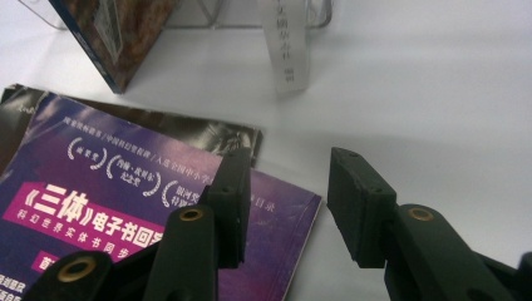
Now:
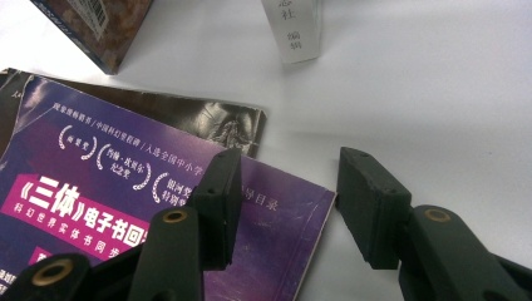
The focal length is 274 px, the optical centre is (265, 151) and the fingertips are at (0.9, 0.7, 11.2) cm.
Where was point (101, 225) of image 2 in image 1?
[110, 228]
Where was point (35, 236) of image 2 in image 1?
[39, 241]
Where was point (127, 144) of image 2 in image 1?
[137, 156]
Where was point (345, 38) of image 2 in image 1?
[328, 74]
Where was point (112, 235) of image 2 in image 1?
[121, 237]
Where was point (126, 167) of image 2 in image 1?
[136, 176]
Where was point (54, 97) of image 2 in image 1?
[66, 111]
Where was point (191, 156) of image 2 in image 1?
[199, 166]
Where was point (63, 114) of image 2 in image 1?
[73, 128]
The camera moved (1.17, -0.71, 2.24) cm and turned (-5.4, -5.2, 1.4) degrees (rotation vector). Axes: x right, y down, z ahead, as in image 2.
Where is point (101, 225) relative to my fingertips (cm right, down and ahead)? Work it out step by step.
Same point in image 1: (110, 228)
Lens distortion: small
With the camera's turn undone = (110, 228) rotated by (5.4, 5.2, -1.4) degrees = (146, 201)
Parallax in x = 146 - 101 = 45 px
Pixels from centre = 146 - 265 = -119 px
Depth = (focal length × move right - pixels from centre × move ahead) / parallax = (274 × 1.17 - (-119) × 2.24) / 45 = (320.58 - (-266.56)) / 45 = 587.14 / 45 = 13.0 cm
Right of the camera ≈ -7.9 cm
Down from the camera ≈ 3.6 cm
From the fingertips = (right, down, depth) - fingertips = (-7.9, 3.6, 13.0) - (0.9, 0.7, 11.2) = (-8.8, 2.9, 1.8) cm
Between the fingers? no
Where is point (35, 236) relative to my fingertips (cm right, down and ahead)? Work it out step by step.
Same point in image 1: (39, 241)
Lens distortion: small
With the camera's turn undone = (39, 241) rotated by (5.4, 5.2, -1.4) degrees = (85, 213)
Parallax in x = 85 - 35 = 50 px
Pixels from centre = 85 - 265 = -180 px
Depth = (focal length × move right - pixels from centre × move ahead) / parallax = (274 × 1.17 - (-180) × 2.24) / 50 = (320.58 - (-403.2)) / 50 = 723.78 / 50 = 14.5 cm
Right of the camera ≈ -12.3 cm
Down from the camera ≈ 4.6 cm
From the fingertips = (right, down, depth) - fingertips = (-12.3, 4.6, 14.5) - (0.9, 0.7, 11.2) = (-13.2, 3.9, 3.3) cm
Between the fingers? no
